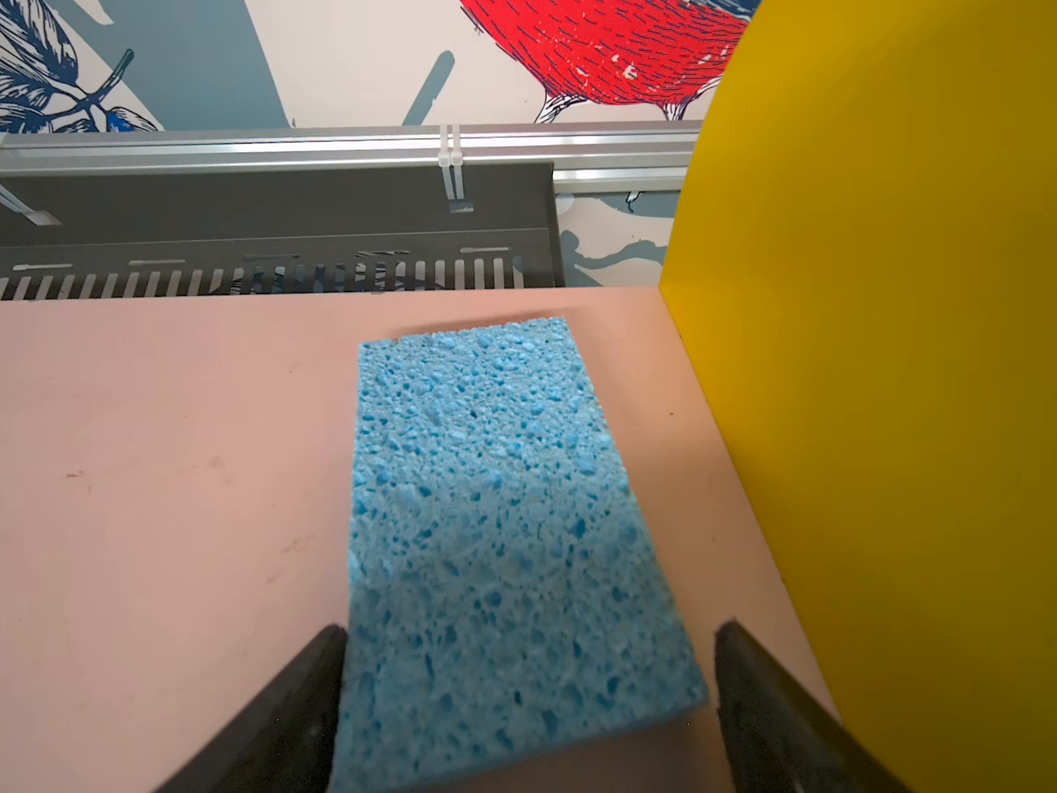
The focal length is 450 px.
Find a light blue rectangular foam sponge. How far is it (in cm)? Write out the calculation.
Location: (491, 513)
Edges: (407, 336), (522, 757)
Apparent span = √((522 − 407)² + (757 − 336)²) = 436 px
True span ≈ 11.7 cm
Depth = focal length × true span ÷ apparent span = 450 × 11.7 ÷ 436 = 12.1 cm
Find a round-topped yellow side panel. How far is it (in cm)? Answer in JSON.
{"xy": [930, 411], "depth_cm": 7.7}
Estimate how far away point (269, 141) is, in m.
0.276
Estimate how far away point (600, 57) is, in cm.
30.4
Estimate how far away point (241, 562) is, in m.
0.119
